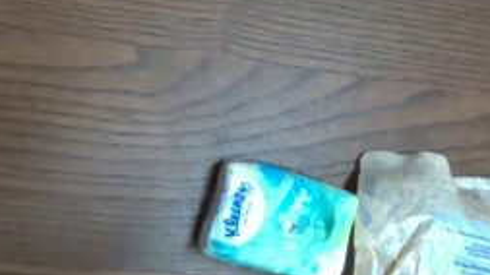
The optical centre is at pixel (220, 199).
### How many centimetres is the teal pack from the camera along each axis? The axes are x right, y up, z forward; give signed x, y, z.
3.3, -0.9, 32.8

